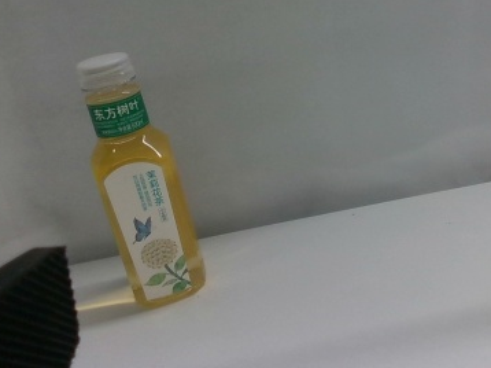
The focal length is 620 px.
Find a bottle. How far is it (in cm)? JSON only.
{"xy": [133, 159], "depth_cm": 48.3}
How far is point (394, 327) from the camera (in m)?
0.45
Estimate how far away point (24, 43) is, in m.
0.56
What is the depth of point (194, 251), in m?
0.53
